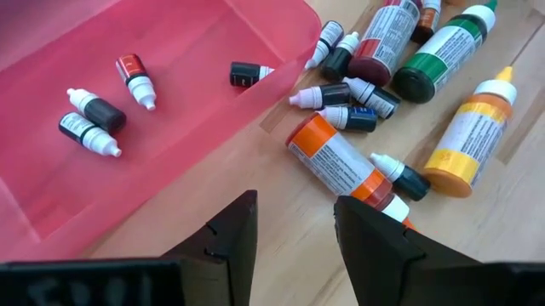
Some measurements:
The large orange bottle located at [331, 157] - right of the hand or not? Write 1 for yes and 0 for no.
1
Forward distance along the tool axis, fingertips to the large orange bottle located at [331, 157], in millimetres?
Around 79 millimetres.
